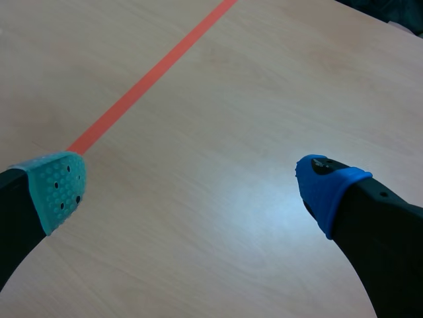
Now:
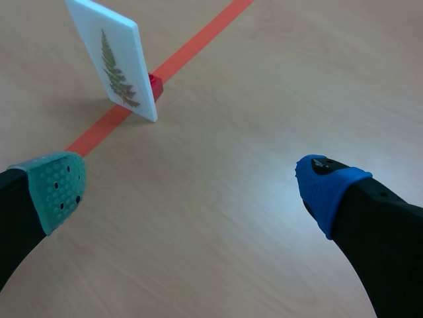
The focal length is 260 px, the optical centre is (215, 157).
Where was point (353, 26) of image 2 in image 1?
[275, 56]
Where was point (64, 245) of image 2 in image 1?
[52, 249]
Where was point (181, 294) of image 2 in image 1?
[158, 274]
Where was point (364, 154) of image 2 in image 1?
[291, 150]
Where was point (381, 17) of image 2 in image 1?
[295, 49]
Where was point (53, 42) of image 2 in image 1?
[25, 79]
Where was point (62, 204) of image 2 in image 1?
on the gripper
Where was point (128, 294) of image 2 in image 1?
[114, 281]
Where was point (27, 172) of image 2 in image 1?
on the gripper
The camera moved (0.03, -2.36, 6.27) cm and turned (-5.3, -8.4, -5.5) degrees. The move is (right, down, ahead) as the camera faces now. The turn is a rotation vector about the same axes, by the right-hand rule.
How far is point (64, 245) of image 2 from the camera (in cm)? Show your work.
Same point in image 1: (52, 249)
Lens distortion: small
Corrected for the turn = (52, 249) rotated by (5.3, 8.4, 5.5) degrees = (98, 204)
Disparity in y = 204 - 245 = -41 px
Pixels from centre = 204 - 157 = 47 px
Depth = (focal length · move down - pixels from centre · move ahead) / disparity = (260 · (-2.36) - 47 · 6.27) / (-41) = (-613.6 - 294.69) / (-41) = -908.29 / (-41) = 22.2 cm
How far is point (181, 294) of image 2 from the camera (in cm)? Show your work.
Same point in image 1: (158, 274)
Lens distortion: small
Corrected for the turn = (158, 274) rotated by (5.3, 8.4, 5.5) degrees = (189, 240)
Disparity in y = 240 - 294 = -54 px
Pixels from centre = 240 - 157 = 83 px
Depth = (focal length · move down - pixels from centre · move ahead) / disparity = (260 · (-2.36) - 83 · 6.27) / (-54) = (-613.6 - 520.41) / (-54) = -1134.01 / (-54) = 21.0 cm
